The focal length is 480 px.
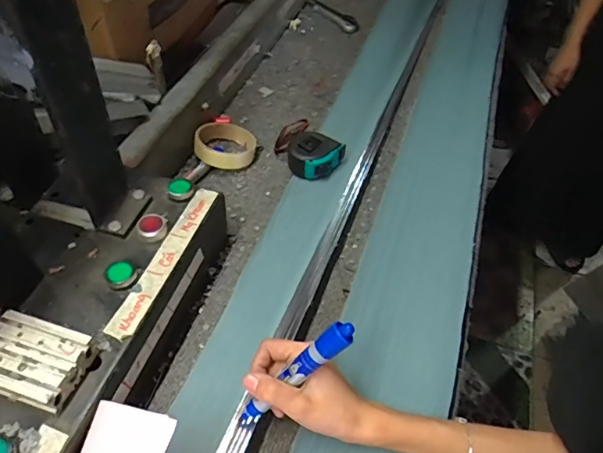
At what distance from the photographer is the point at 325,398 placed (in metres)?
0.39

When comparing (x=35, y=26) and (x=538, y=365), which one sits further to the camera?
(x=538, y=365)

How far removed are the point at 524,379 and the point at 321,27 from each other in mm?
1328

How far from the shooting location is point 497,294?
1817mm

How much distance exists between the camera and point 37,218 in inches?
19.92

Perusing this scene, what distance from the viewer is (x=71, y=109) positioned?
0.39 meters

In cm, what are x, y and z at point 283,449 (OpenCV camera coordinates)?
(-1.6, 20.5, 43.9)

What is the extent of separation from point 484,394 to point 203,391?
1358mm

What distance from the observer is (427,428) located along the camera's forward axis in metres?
0.39

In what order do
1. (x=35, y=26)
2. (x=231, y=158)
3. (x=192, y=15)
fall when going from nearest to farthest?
(x=35, y=26), (x=231, y=158), (x=192, y=15)

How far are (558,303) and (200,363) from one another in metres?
1.69

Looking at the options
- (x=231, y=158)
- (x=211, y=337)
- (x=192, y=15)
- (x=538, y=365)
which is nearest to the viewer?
(x=211, y=337)

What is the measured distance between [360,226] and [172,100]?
31.4cm

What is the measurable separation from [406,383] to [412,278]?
0.13 meters

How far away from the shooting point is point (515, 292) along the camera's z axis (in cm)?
185.4

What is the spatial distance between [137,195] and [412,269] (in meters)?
0.32

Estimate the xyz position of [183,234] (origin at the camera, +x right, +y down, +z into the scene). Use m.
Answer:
(-0.123, 0.009, 0.496)

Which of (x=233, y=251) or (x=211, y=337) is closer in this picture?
(x=211, y=337)

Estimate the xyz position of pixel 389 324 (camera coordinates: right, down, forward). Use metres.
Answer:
(0.094, 0.105, 0.512)

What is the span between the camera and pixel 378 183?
689mm

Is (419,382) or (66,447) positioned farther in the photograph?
(419,382)

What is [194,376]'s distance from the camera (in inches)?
18.61

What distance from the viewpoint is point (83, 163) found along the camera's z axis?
1.394ft
